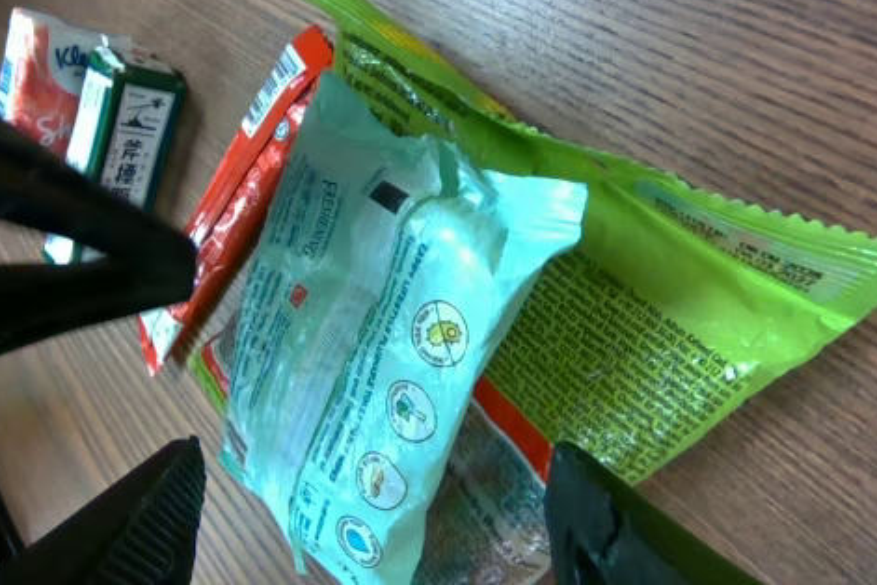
[request] Report the distance the green packet lies ahead of the fingertips along the gripper's heading.
A. 3 cm
B. 2 cm
[reply] A
[request] Which way should I jog the tool to line it up with the green packet, left or right?
A. left
B. right
[reply] B
[request] How far sideways, vertically and forward or back is the white label seen at (x=287, y=69) from the tool tip?
A. 3 cm to the right; 4 cm up; 14 cm forward
B. 3 cm to the left; 4 cm down; 14 cm forward
C. 3 cm to the right; 4 cm down; 14 cm forward
D. 3 cm to the left; 4 cm up; 14 cm forward
[reply] D
